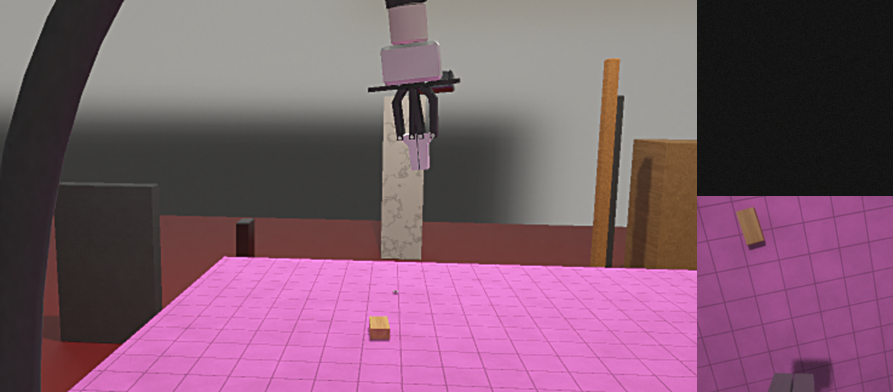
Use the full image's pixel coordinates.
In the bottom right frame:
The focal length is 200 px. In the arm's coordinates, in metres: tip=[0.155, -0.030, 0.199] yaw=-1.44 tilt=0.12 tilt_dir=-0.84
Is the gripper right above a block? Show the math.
Block: at (750, 225)
Where the gripper would land: (795, 285)
Error right in the picture ≈ -0.070 m
Error up in the picture ≈ 0.100 m
Picture right, in the arm's axes = (cos(yaw), sin(yaw)) = (cos(-1.44), sin(-1.44)) = (0.130, -0.991)
Picture up, in the arm's axes = (-sin(yaw), cos(yaw)) = (0.991, 0.130)
Move = error right × picture right + error up × picture up = -0.070 × (0.130, -0.991) + 0.100 × (0.991, 0.130) = (0.090, 0.082) m
New position = tip + move = (0.155, -0.030) + (0.090, 0.082) = (0.245, 0.052) m
Distance to move = √(0.090² + 0.082²) = 0.122 m
Lined up (within 0.02 m)? 0.122 ≥ 0.02, so no
